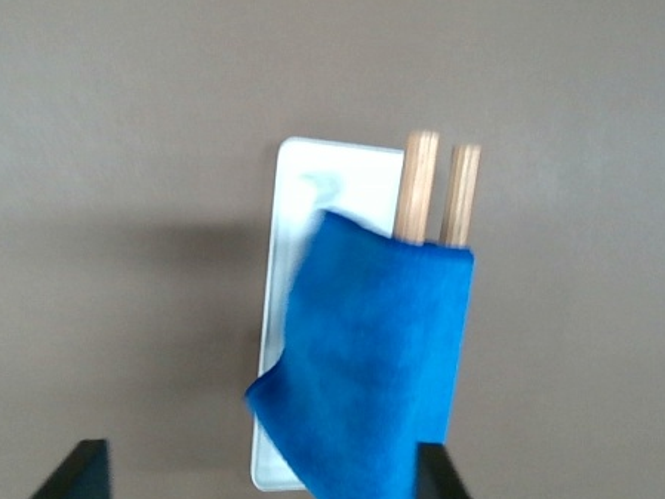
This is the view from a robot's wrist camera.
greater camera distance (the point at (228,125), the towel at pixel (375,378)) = point at (228,125)
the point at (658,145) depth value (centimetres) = 48.5
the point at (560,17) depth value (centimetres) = 44.3
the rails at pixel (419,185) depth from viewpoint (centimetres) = 26.9
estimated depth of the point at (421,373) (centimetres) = 27.6
